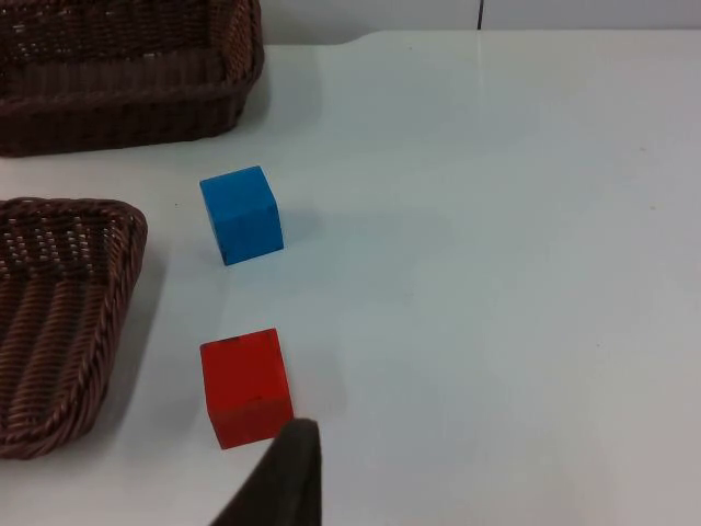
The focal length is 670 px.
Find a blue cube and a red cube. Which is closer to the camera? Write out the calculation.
Blue cube: at (240, 214), depth ≈ 48.0 cm
Red cube: at (248, 385), depth ≈ 39.0 cm
Comparison: 39.0 < 48.0
Closer: red cube
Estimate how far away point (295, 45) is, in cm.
71.8
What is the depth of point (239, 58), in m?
0.621
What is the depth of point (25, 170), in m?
0.600
